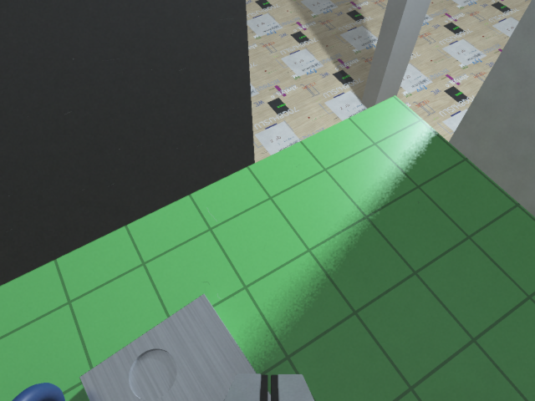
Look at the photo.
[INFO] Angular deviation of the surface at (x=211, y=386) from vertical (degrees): 90°
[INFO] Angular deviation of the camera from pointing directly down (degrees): 33°
